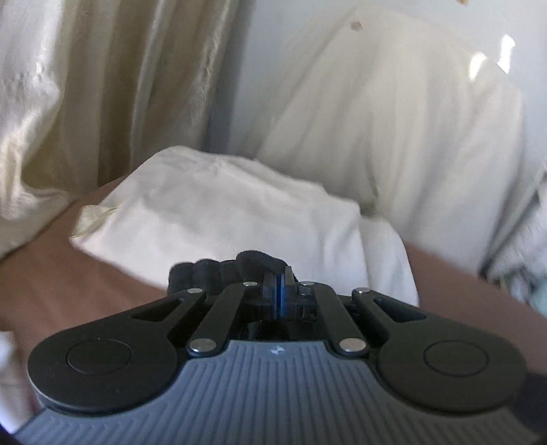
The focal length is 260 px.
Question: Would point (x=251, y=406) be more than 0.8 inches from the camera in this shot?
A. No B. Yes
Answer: B.

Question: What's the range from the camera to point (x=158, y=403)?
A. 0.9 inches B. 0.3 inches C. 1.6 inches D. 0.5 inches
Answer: C.

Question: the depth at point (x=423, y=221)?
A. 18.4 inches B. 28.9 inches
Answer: B.

